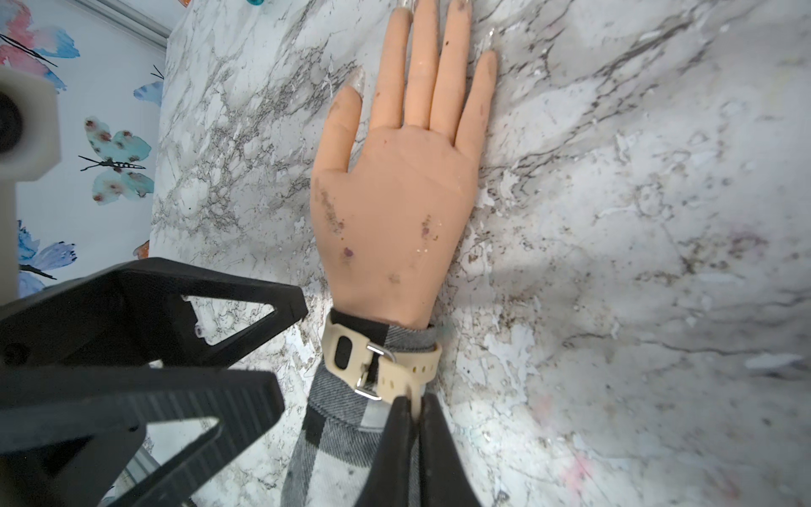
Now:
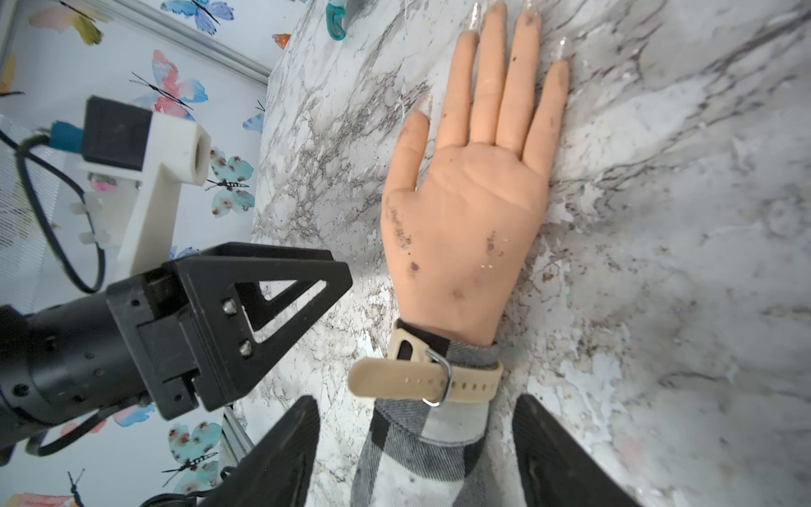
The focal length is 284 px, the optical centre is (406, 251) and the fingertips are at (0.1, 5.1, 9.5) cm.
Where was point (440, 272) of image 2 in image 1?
[376, 257]
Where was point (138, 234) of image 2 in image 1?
out of view
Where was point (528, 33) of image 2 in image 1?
[460, 18]
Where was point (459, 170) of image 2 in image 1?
[394, 152]
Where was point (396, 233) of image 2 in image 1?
[328, 217]
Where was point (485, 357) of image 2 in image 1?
[423, 339]
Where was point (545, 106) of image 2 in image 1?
[475, 93]
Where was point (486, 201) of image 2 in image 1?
[421, 185]
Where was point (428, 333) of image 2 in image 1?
[366, 321]
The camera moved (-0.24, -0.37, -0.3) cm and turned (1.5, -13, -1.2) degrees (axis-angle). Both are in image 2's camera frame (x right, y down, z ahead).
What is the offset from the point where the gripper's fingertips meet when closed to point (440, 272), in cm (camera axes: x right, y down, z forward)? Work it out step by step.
Match in image 1: (376, 257)
Lens distortion: small
With the camera's turn undone = (376, 257) rotated by (-1.5, 13, 1.2) degrees = (441, 265)
Disparity in y = 265 - 272 = -7 px, too small to triangulate
Depth by eye: about 13.8 cm
Right of the camera = (x - centre x) * depth / focal length = (440 - 406) * 13.8 / 284 = 1.7 cm
Down from the camera = (y - centre y) * depth / focal length = (272 - 251) * 13.8 / 284 = 1.0 cm
From the fingertips = (right, down, depth) - fingertips = (1.7, 1.0, 13.8) - (0.1, 5.1, 9.5) = (1.6, -4.1, 4.3) cm
Between the fingers? no
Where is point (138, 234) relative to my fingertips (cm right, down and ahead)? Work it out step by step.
Match in image 1: out of view, so can't triangulate
Depth by eye: about 13.8 cm
Right of the camera = (x - centre x) * depth / focal length = (138 - 406) * 13.8 / 284 = -13.0 cm
Down from the camera = (y - centre y) * depth / focal length = (234 - 251) * 13.8 / 284 = -0.8 cm
From the fingertips = (right, down, depth) - fingertips = (-13.0, -0.8, 13.8) - (0.1, 5.1, 9.5) = (-13.1, -5.9, 4.3) cm
Between the fingers? no
